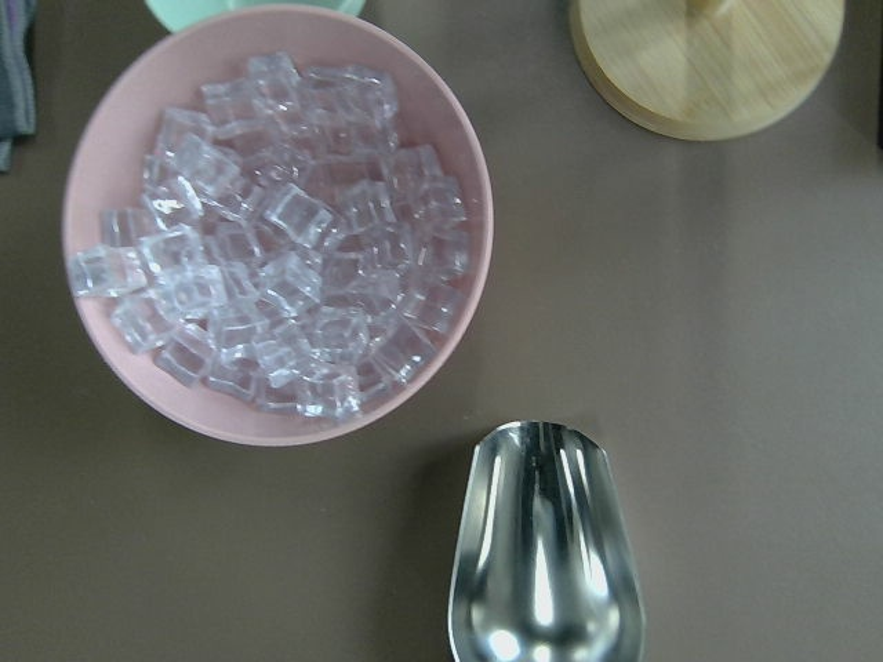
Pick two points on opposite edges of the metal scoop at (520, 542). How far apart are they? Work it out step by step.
Actual size ≈ 8.7 cm
Edges: (458, 542), (627, 542)
Size in the image = 627 − 458 = 169 px
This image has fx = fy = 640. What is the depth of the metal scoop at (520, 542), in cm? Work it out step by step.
Depth = focal length × actual size ÷ size in the image = 640 × 8.7 ÷ 169 = 32.9 cm
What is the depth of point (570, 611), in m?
0.328
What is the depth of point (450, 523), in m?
0.363
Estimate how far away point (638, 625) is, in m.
0.321
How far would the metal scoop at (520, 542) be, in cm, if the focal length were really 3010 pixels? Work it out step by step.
Depth = focal length × actual size ÷ size in the image = 3010 × 8.7 ÷ 169 = 155.0 cm
